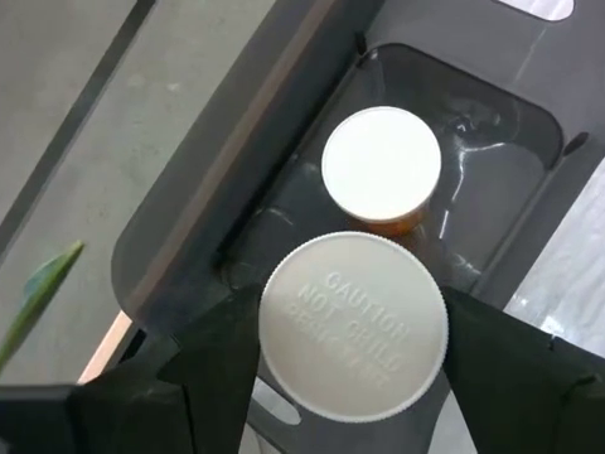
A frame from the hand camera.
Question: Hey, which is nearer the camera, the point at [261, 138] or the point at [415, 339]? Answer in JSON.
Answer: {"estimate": "point at [415, 339]"}

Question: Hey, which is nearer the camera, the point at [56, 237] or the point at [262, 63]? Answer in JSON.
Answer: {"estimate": "point at [262, 63]"}

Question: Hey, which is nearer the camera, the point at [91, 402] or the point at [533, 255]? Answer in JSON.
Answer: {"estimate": "point at [91, 402]"}

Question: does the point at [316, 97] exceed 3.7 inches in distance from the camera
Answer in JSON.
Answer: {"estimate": true}

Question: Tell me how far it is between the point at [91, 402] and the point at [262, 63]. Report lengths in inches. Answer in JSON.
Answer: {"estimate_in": 6.2}

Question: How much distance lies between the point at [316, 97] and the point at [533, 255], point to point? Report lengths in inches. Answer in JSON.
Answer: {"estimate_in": 5.5}

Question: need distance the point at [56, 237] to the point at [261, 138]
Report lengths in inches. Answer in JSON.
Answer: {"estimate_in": 57.2}

